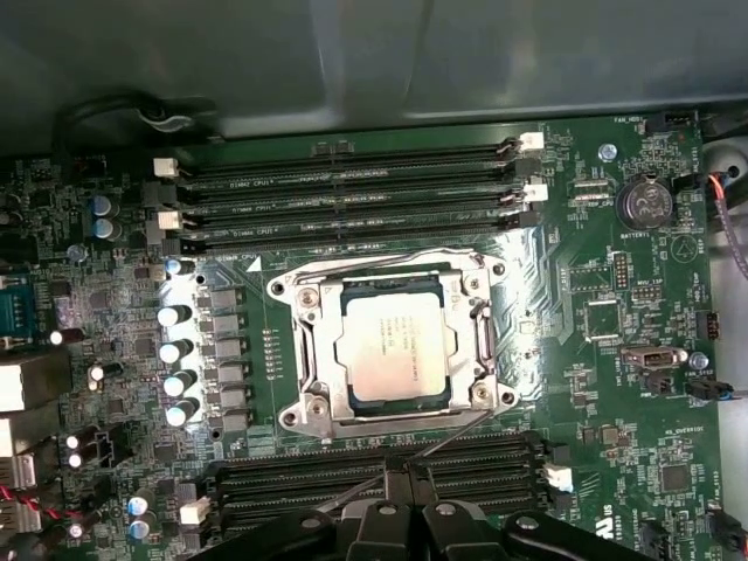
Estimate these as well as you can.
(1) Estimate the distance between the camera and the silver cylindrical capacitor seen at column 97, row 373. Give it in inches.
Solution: 7.1 inches
